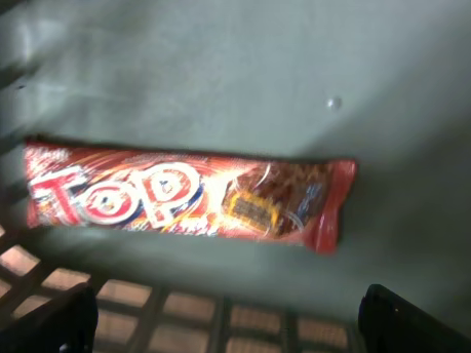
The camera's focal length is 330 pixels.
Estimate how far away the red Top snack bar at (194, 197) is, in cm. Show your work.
Actual span ≈ 16.5 cm
Edge pixels: (28, 186), (341, 207)
Apparent span = sqrt((341 - 28)^2 + (207 - 186)^2) = 314 px
Depth = focal length * actual span / apparent span = 330 * 16.5 / 314 = 17.3 cm
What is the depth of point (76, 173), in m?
0.170
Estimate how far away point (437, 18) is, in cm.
14.9
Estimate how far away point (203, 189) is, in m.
0.166
